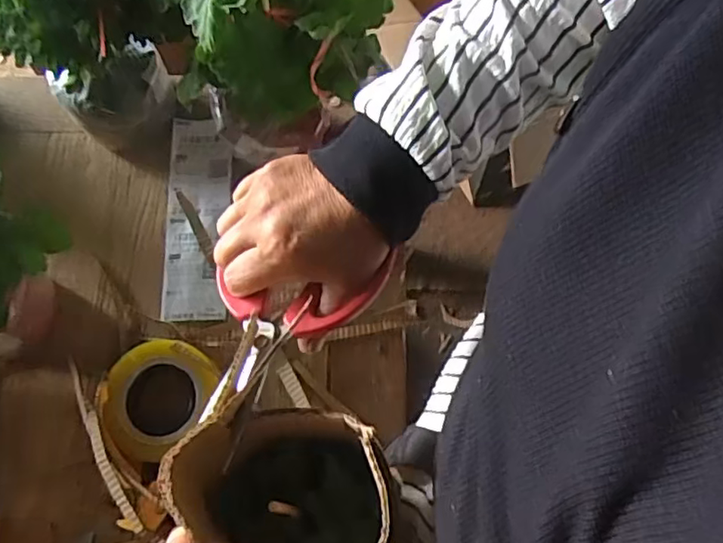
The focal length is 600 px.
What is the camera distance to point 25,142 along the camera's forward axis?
73.1 cm

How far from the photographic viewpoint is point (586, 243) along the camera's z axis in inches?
7.95

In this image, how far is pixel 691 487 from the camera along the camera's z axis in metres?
0.157

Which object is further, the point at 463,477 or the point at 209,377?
the point at 209,377

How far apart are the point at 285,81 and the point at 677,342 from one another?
47.1cm

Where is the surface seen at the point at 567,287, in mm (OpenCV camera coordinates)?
(71, 5, 207)

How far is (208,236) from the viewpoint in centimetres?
71.3

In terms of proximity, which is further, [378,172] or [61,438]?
[61,438]

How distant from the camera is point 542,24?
0.338 metres

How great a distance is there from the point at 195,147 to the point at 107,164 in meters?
0.107

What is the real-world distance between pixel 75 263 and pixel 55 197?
3.28 inches

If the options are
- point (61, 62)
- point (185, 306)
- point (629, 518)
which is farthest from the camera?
point (185, 306)

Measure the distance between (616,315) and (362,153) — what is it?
0.697 feet

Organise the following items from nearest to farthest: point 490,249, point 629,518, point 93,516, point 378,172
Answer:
point 629,518
point 378,172
point 93,516
point 490,249

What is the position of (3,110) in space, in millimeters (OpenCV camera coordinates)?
(-447, -201, 746)

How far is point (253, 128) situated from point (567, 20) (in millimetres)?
378

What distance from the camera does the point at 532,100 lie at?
370mm

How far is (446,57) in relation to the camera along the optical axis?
0.352 metres

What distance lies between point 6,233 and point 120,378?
0.178m

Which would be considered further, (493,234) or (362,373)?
(493,234)

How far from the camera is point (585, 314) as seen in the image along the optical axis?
19.9 cm

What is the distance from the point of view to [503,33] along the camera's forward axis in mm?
340

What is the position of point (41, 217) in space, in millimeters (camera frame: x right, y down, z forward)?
(-310, -52, 581)
